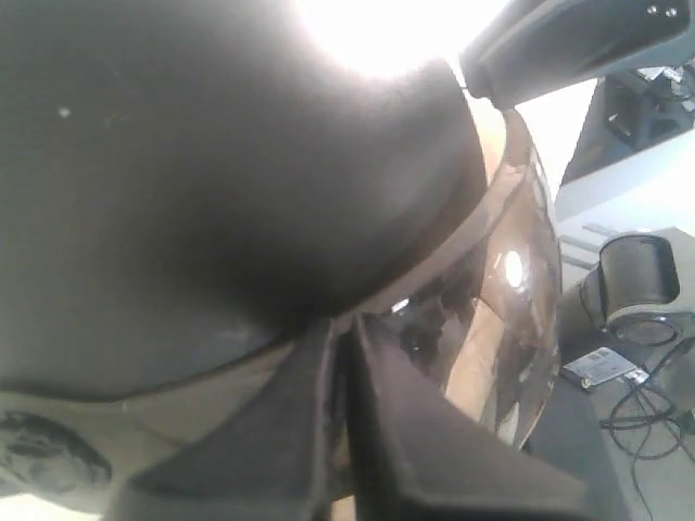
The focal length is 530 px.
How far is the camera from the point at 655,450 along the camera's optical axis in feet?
1.86

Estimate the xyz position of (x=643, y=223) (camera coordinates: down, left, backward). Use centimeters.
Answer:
(-3.2, -74.0, -134.1)

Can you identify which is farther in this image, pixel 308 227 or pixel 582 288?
pixel 582 288

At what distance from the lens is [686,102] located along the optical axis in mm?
1203

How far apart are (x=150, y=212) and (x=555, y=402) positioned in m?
0.54

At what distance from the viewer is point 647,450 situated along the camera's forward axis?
56.6 cm

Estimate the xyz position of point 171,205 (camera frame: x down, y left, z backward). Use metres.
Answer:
(-0.007, 0.041, -0.125)

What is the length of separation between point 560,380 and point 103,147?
55.1 cm

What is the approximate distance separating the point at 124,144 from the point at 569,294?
0.51 meters

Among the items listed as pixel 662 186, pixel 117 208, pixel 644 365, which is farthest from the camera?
pixel 662 186

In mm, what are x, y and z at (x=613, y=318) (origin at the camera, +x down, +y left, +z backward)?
(73, -236, -477)

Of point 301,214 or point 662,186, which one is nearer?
point 301,214

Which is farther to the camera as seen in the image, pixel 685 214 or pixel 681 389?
pixel 685 214

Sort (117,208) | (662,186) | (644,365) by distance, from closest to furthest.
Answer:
(117,208) → (644,365) → (662,186)

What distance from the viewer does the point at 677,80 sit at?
3.938ft

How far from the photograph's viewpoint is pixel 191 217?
5.00 inches

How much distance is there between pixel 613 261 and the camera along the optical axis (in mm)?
509

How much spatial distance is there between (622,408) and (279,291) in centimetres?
54.4

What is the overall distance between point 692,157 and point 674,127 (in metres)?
0.09

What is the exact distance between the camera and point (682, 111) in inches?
47.78

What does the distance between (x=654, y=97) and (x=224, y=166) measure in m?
1.39

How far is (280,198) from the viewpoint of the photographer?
0.434 feet

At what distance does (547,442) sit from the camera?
21.53 inches
